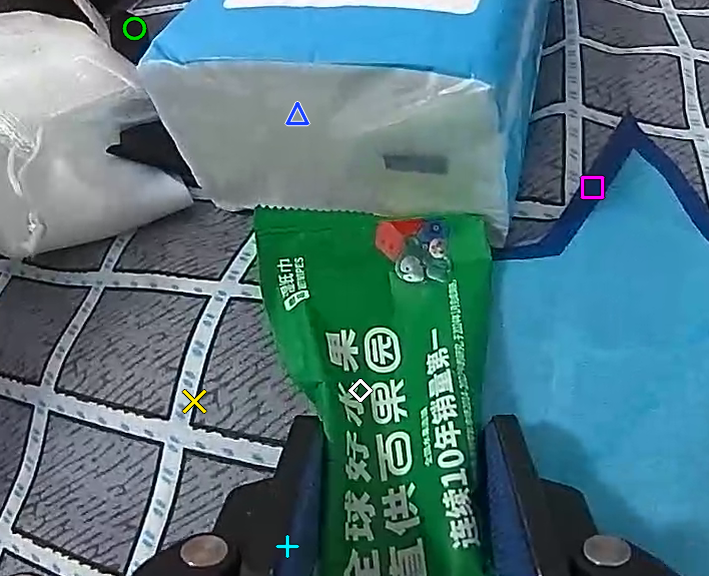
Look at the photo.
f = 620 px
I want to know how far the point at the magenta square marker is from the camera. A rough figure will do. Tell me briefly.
Somewhere near 159 mm.
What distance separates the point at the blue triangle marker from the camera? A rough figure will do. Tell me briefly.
Around 137 mm.
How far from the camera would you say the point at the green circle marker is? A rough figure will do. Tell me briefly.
Around 263 mm.
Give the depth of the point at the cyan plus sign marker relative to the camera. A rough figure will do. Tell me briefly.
81 mm or so.
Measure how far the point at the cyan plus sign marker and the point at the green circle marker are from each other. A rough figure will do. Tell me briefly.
I'd say 261 mm.
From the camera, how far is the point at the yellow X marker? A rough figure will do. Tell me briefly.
Depth: 141 mm.
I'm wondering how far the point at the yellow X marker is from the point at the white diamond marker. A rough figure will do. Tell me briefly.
That's roughly 44 mm.
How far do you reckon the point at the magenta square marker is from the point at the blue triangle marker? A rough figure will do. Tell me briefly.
83 mm or so.
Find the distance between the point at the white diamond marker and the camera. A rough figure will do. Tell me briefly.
Its depth is about 121 mm.
